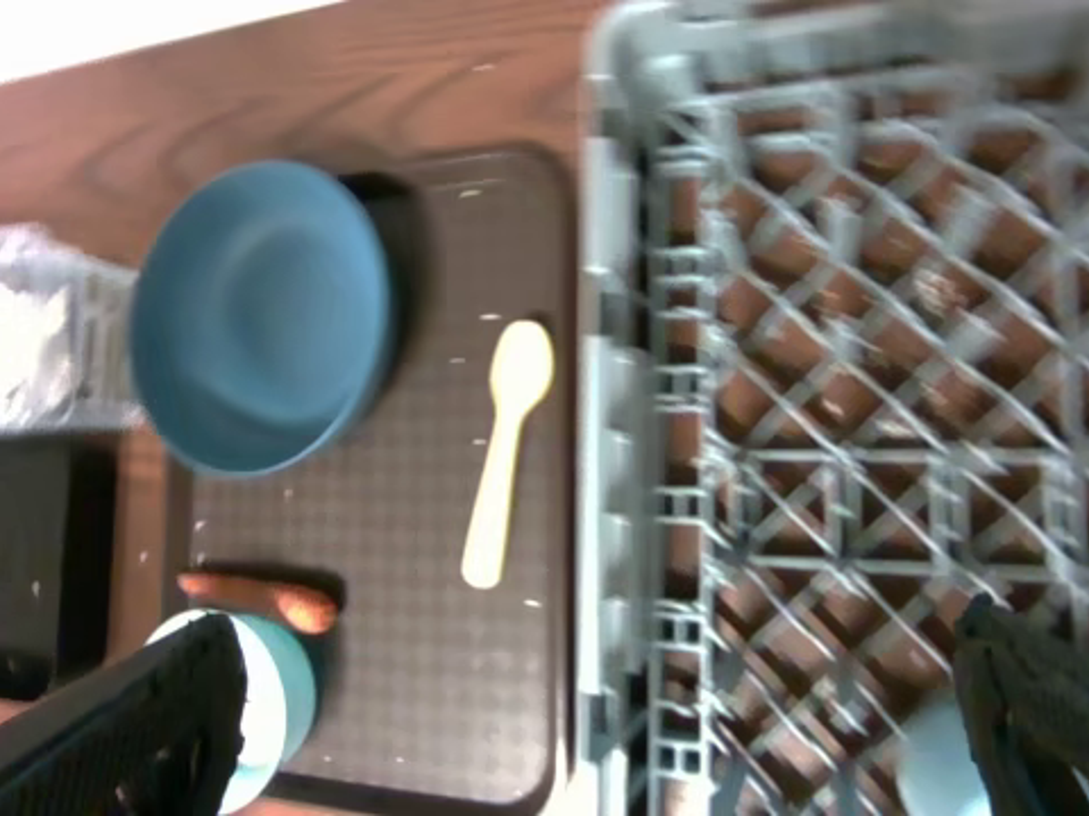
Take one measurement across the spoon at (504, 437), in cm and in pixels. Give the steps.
Physical span ≈ 16.2 cm
Edge pixels: (468, 583), (534, 321)
Span in pixels = √((534 - 468)² + (583 - 321)²) = 270 px
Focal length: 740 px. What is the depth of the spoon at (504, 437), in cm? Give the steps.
Depth = focal length × physical span / span in pixels = 740 × 16.2 / 270 = 44.4 cm
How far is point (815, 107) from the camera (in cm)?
40.2
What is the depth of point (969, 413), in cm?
36.7
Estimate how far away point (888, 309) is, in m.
0.380
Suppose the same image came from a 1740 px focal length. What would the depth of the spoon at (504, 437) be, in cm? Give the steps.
Depth = focal length × physical span / span in pixels = 1740 × 16.2 / 270 = 104.4 cm
